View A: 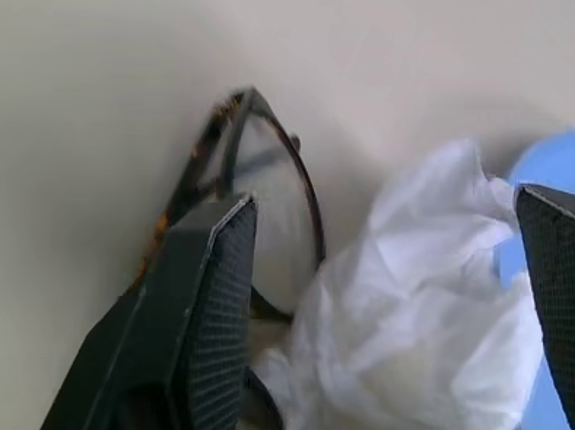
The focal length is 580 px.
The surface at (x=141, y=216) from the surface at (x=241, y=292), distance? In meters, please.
0.066

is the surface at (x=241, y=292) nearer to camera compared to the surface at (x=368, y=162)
yep

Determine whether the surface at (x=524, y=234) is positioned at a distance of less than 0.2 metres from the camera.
yep

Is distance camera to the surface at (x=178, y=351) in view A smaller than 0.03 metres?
nope

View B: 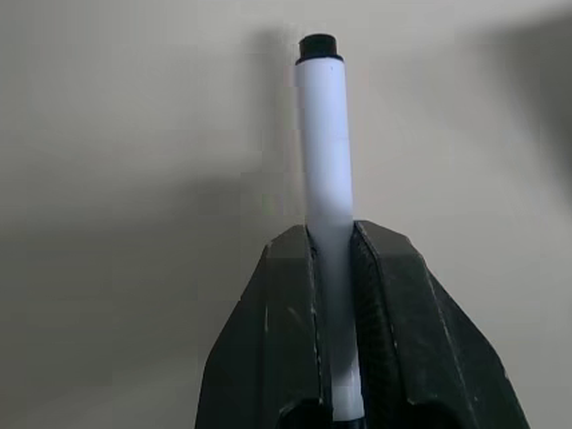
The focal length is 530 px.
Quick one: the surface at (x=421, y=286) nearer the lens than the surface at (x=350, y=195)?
yep

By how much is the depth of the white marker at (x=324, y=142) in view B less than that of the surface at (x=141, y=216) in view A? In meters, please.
0.053

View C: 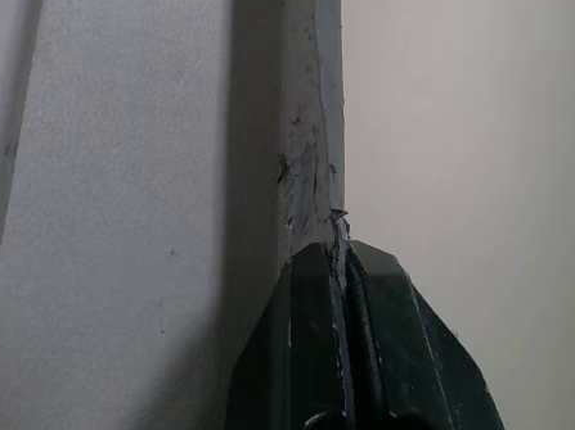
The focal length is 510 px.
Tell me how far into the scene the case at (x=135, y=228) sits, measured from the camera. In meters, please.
0.103

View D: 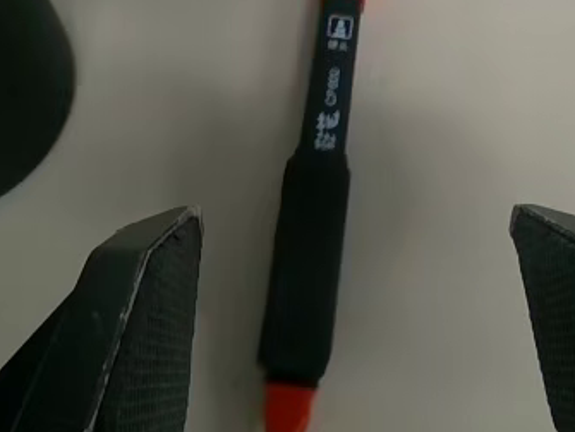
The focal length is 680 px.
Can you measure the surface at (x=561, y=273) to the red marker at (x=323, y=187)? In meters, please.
0.059

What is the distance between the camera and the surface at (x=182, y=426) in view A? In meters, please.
0.066

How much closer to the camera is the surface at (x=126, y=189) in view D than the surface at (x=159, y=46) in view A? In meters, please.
0.033

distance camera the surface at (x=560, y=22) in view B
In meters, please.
0.133

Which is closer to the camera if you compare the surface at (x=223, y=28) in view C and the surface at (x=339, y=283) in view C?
surface at (x=339, y=283) in view C

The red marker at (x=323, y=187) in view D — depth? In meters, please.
0.136

